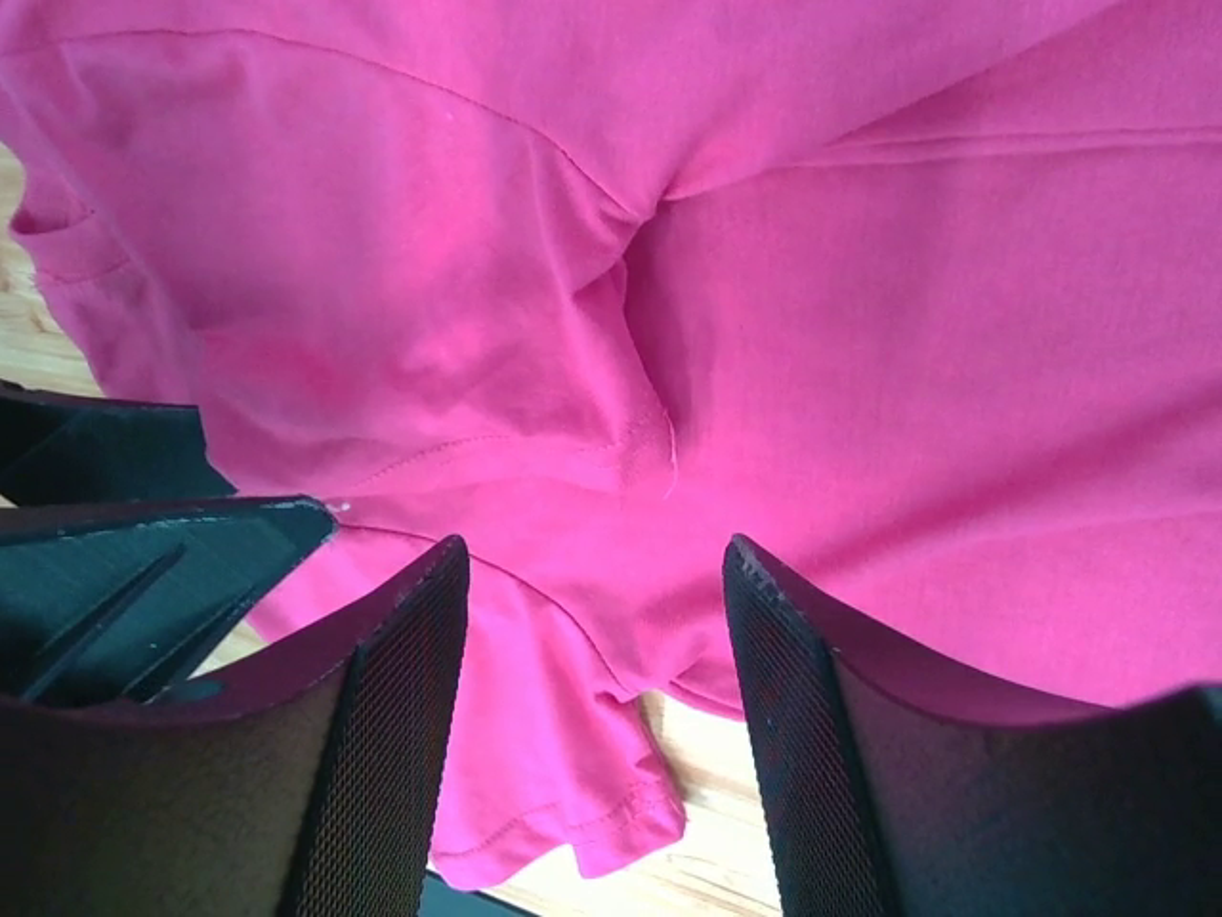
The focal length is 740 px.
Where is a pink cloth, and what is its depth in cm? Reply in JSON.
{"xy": [587, 287], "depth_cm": 17.9}
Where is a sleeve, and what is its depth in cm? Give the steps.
Position in the image: (384, 268)
Edges: (334, 53), (337, 494)
Size in pixels = √((337 − 334)² + (494 − 53)²) = 441 px
Physical size ≈ 13.2 cm
Depth = focal length × physical size / size in pixels = 740 × 13.2 / 441 = 22.1 cm
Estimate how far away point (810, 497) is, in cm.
20.4
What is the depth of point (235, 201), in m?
0.231
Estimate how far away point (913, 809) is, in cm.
6.1
